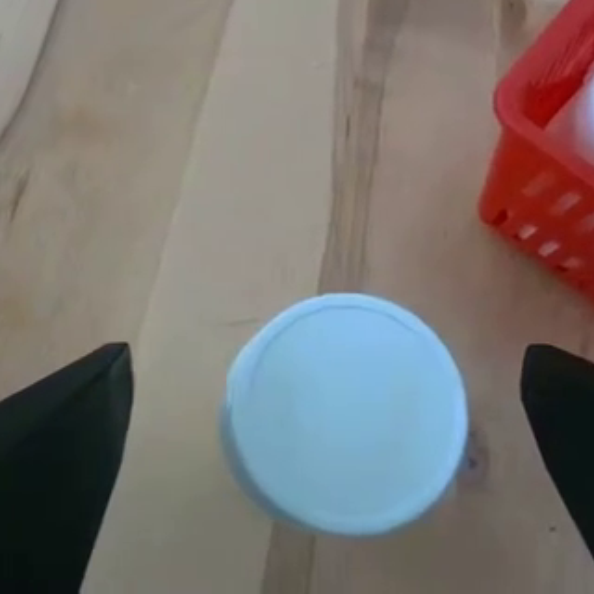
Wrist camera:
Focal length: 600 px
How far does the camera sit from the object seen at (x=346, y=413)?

3.4 in

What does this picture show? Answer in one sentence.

A round, pale blue-white object with a flat top sits on a wooden surface between two black gripper fingers, with part of a red plastic basket at the upper right.

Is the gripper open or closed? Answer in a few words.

It is open

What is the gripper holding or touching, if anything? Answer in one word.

Nothing

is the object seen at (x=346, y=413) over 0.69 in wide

yes

